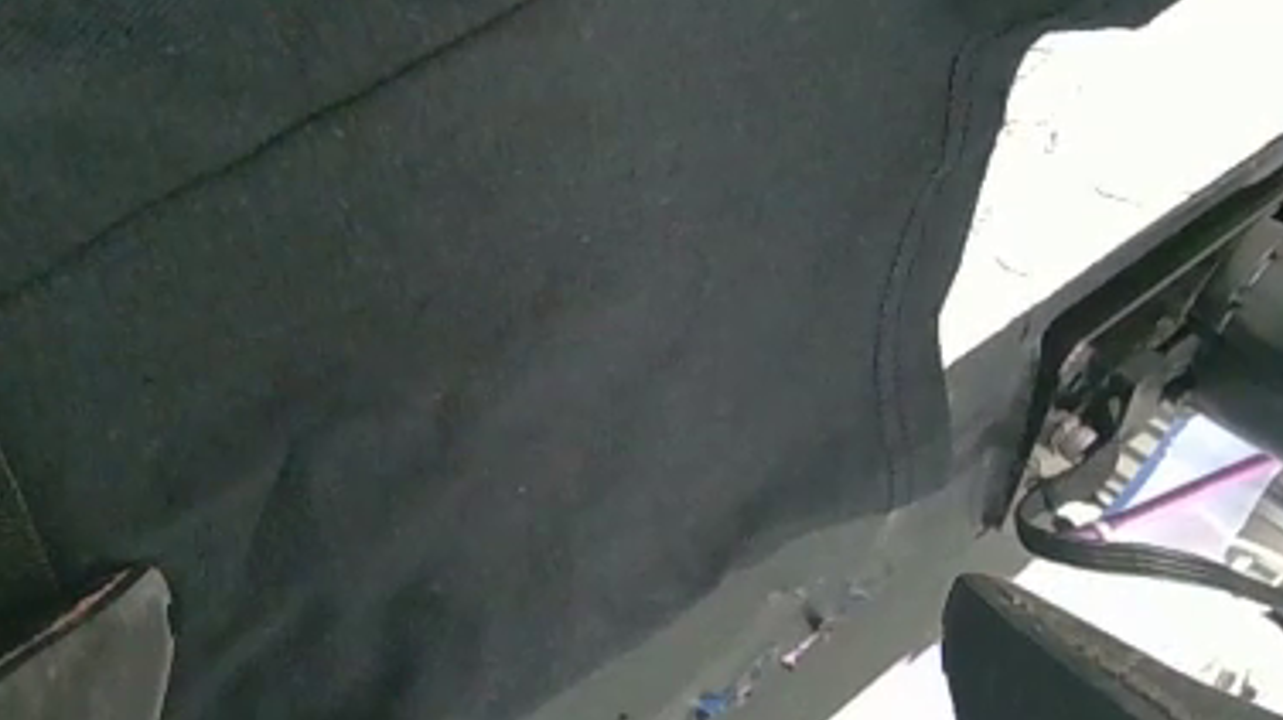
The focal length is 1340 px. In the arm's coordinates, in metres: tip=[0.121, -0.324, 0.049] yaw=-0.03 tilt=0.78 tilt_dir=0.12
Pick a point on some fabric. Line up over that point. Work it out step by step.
Fabric: pixel (428, 52)
Going straight down, the gripper lands at: (398, 475)
Gap right in the picture ≈ 0.009 m
Gap up in the picture ≈ 0.052 m
Picture right, in the arm's axes = (cos(yaw), sin(yaw)) = (cos(-0.03), sin(-0.03)) = (1.000, -0.030)
Picture up, in the arm's axes = (-sin(yaw), cos(yaw)) = (0.030, 1.000)
Move = gap right * picture right + gap up * picture up = 0.009 * (1.000, -0.030) + 0.052 * (0.030, 1.000) = (0.011, 0.052) m
New position = tip + move = (0.121, -0.324) + (0.011, 0.052) = (0.132, -0.272) m
Distance to move = sqrt(0.011^2 + 0.052^2) = 0.053 m
Already lined up (within 0.02 m)? 0.053 >= 0.02, so no
